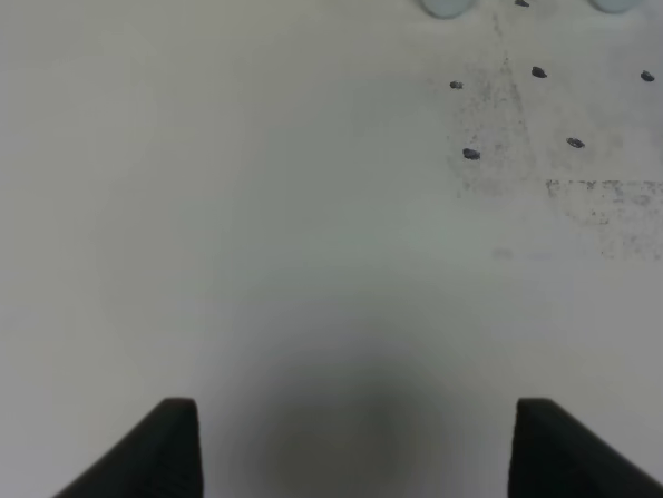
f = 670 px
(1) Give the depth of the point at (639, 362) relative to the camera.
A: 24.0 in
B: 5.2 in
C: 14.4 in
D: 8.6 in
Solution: C
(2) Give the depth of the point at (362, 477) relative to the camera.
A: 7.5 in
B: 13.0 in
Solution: B
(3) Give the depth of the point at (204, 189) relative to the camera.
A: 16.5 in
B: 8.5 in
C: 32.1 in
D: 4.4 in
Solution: A
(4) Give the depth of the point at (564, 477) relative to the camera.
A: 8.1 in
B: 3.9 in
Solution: B
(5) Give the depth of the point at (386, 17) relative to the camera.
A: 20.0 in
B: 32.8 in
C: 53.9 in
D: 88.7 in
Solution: A
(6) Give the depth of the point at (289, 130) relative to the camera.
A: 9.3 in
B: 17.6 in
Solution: B
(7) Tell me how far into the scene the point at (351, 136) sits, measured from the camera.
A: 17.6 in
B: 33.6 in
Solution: A
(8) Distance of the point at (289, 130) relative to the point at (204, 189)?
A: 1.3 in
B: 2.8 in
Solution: B
